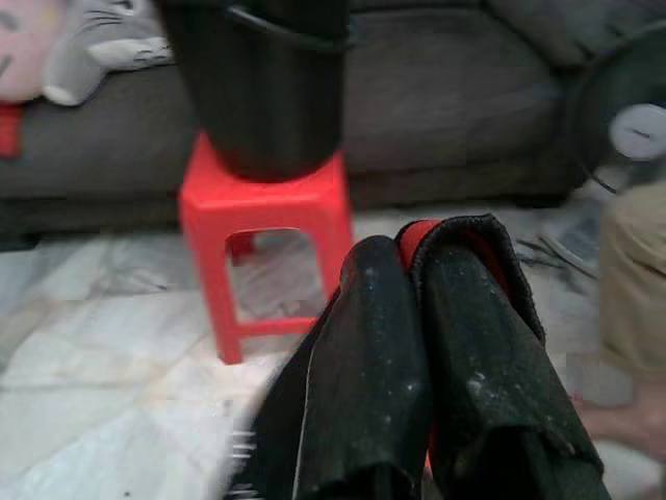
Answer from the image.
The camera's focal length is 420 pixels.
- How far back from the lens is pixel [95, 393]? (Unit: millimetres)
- roughly 881 millimetres
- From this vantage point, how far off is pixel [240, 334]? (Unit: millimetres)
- roughly 843 millimetres
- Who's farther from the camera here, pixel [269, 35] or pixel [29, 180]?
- pixel [29, 180]
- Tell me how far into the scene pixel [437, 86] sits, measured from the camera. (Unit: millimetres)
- roughly 870 millimetres
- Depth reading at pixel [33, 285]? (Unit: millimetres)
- roughly 1096 millimetres
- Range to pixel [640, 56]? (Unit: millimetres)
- roughly 808 millimetres
